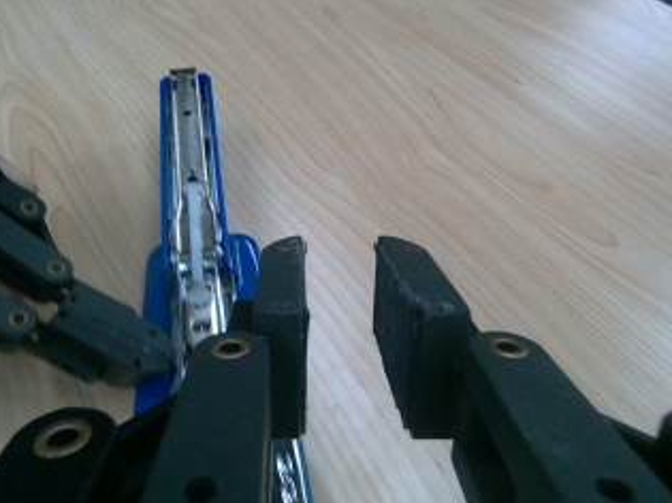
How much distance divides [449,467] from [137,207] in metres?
0.178

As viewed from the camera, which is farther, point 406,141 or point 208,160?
point 406,141

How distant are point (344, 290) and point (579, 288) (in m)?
0.106

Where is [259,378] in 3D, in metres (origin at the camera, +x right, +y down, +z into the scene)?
(-0.011, 0.018, 0.064)

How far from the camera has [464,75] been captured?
0.309 m

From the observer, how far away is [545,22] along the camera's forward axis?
0.359m

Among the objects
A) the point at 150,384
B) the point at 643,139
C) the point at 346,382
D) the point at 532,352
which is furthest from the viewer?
the point at 643,139

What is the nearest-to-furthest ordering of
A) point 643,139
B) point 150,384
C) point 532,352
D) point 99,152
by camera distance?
point 532,352
point 150,384
point 99,152
point 643,139

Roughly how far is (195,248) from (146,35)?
0.218 metres

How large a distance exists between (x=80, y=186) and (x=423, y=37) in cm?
25.0

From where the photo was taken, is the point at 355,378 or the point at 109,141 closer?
the point at 355,378

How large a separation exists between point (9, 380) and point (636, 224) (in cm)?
29.2

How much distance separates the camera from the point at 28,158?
23.5cm

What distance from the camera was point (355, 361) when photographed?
186mm

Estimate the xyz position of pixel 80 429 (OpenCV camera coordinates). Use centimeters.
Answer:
(-3.3, 2.3, 5.8)

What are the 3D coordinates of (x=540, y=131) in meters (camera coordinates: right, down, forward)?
(0.120, -0.071, 0.281)

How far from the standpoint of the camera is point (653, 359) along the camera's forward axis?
199 mm

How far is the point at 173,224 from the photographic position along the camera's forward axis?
0.179 metres

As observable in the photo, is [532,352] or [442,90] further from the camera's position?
[442,90]

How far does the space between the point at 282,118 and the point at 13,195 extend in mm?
161

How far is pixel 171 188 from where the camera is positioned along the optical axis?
189 millimetres

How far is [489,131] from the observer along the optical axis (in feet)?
0.911

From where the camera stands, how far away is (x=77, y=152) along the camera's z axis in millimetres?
241
